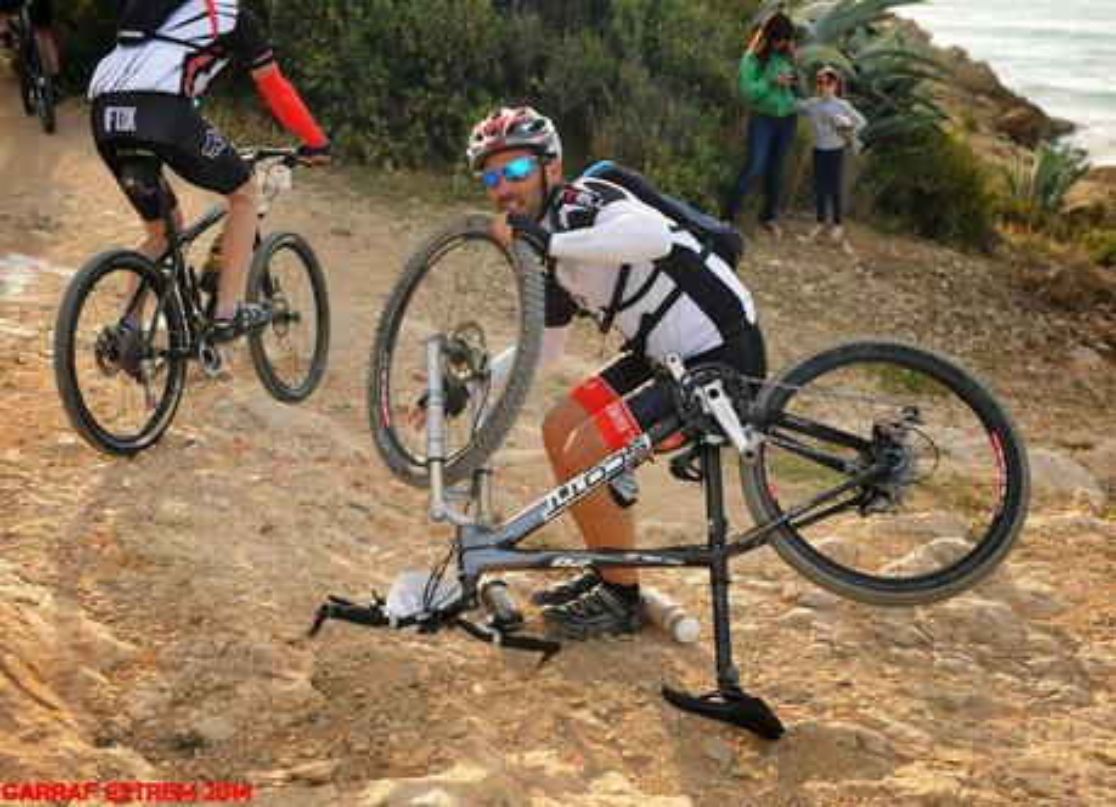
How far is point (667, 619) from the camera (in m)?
4.746
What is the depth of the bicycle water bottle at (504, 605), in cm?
435.9
